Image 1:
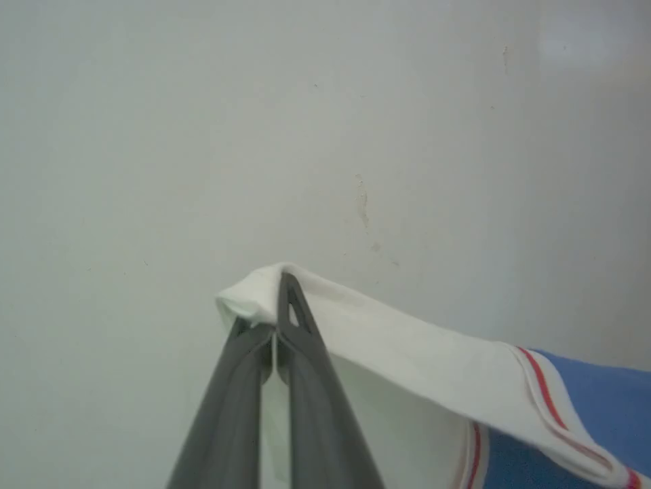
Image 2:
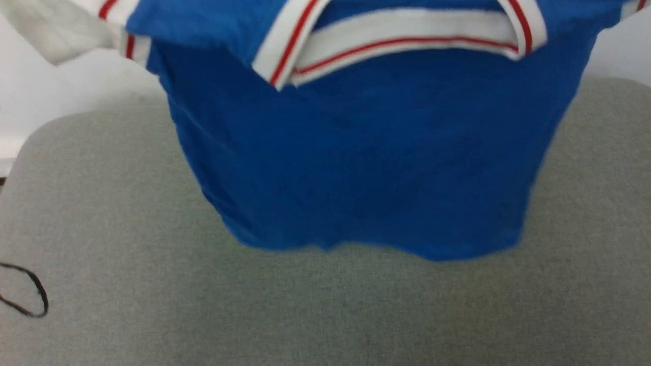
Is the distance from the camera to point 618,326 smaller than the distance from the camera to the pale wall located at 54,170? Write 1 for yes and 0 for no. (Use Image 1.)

0

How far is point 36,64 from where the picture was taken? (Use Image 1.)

around 16.1 inches

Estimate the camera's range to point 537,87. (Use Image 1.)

around 27.9 inches

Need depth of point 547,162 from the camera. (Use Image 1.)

around 28.0 inches

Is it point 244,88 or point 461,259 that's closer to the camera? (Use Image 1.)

point 244,88

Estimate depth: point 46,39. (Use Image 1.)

around 16.2 inches

